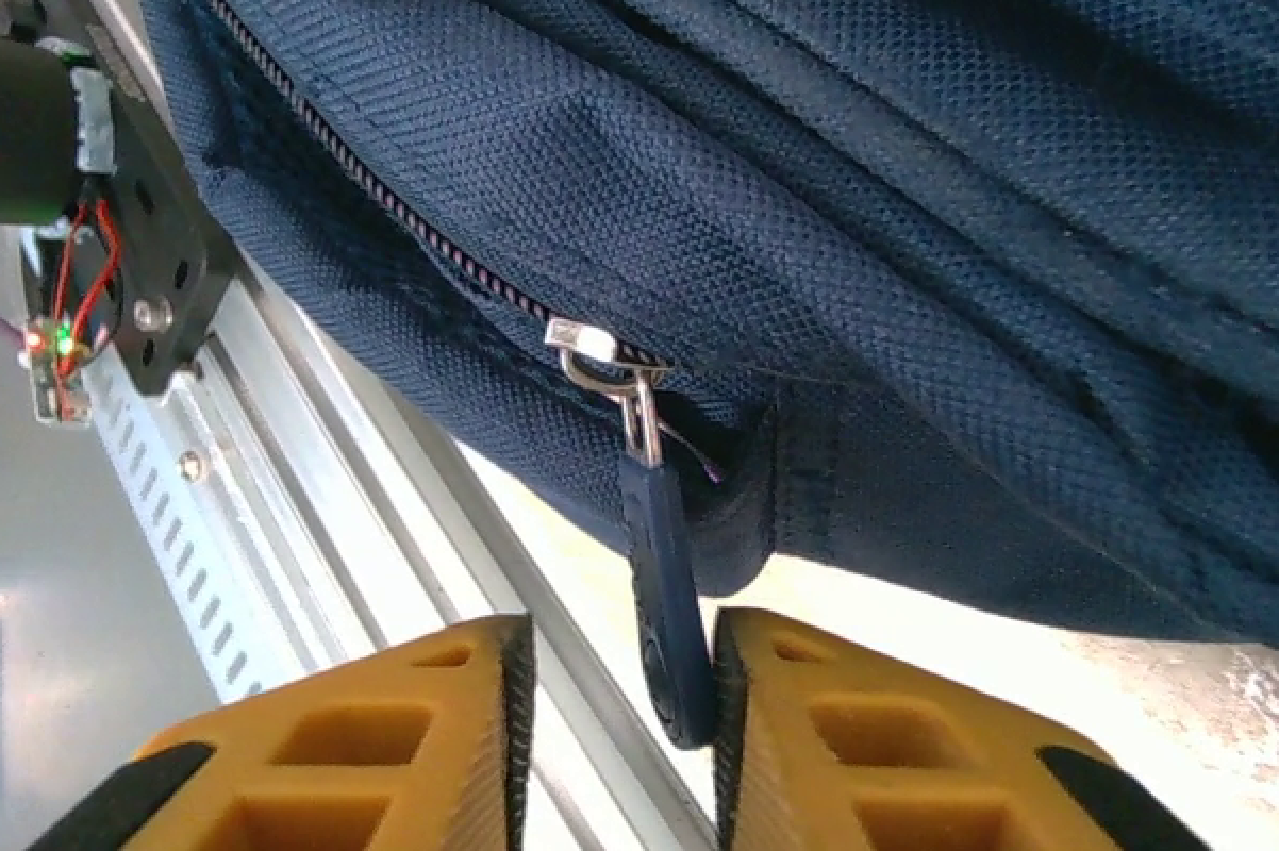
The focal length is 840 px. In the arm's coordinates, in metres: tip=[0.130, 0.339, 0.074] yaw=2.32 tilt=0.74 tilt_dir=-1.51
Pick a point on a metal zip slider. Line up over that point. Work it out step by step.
Metal zip slider: pixel (673, 645)
Where the gripper would land: (837, 538)
Error right in the picture ≈ 0.013 m (measured parallel to the ground, though from here the point appears left of the landing spot)
Error up in the picture ≈ 0.006 m (measured parallel to the ground, though from here the point appears below the landing spot)
Picture right, in the arm's axes = (cos(yaw), sin(yaw)) = (cos(2.32), sin(2.32)) = (-0.681, 0.732)
Picture up, in the arm's axes = (-sin(yaw), cos(yaw)) = (-0.732, -0.681)
Move = error right × picture right + error up × picture up = 0.013 × (-0.681, 0.732) + 0.006 × (-0.732, -0.681) = (-0.013, 0.005) m
Goal = tip + move = (0.130, 0.339) + (-0.013, 0.005) = (0.117, 0.344) m
Distance to move = √((-0.013)² + 0.005²) = 0.014 m
Lined up already (within 0.02 m)? 0.014 < 0.02, so yes
